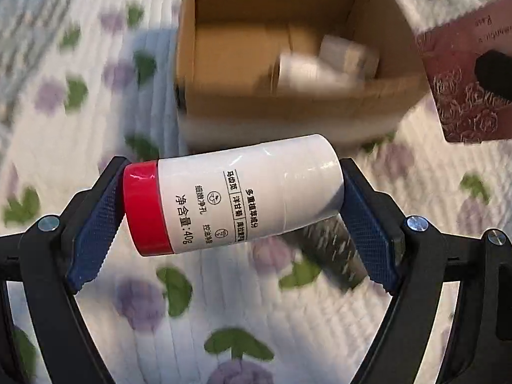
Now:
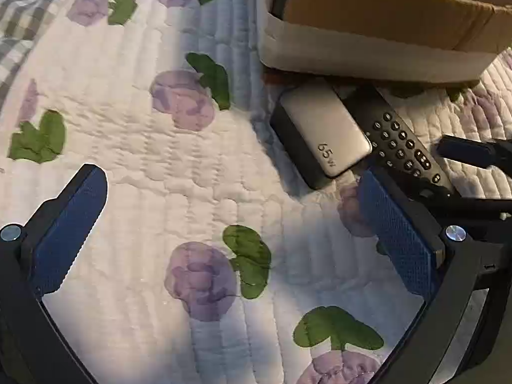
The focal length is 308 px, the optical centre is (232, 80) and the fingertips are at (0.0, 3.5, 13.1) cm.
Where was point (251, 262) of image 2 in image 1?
[177, 292]
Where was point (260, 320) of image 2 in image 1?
[182, 334]
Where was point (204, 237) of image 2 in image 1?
[142, 273]
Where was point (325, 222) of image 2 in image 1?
[235, 264]
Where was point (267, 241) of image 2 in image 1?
[189, 276]
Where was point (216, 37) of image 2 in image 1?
[151, 116]
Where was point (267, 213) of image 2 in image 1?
[189, 256]
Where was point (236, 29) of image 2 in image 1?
[167, 108]
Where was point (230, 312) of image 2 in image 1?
[160, 327]
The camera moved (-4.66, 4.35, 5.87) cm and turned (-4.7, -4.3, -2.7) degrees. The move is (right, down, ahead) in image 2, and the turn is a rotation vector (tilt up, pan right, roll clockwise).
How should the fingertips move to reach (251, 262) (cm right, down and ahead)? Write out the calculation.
Same point in image 1: (177, 292)
Lens distortion: too large to triangulate
Depth ≈ 15.6 cm
Right of the camera ≈ 1.1 cm
Down from the camera ≈ 10.6 cm
From the fingertips = (right, down, depth) − fingertips = (1.1, 10.6, 15.6) − (0.0, 3.5, 13.1) = (1.1, 7.1, 2.5) cm
Between the fingers? no
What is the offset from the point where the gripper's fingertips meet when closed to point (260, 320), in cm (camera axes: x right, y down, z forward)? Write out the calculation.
Same point in image 1: (182, 334)
Lens distortion: too large to triangulate
Depth ≈ 12.5 cm
Right of the camera ≈ 1.5 cm
Down from the camera ≈ 12.6 cm
From the fingertips = (right, down, depth) − fingertips = (1.5, 12.6, 12.5) − (0.0, 3.5, 13.1) = (1.5, 9.1, -0.6) cm
Between the fingers? no
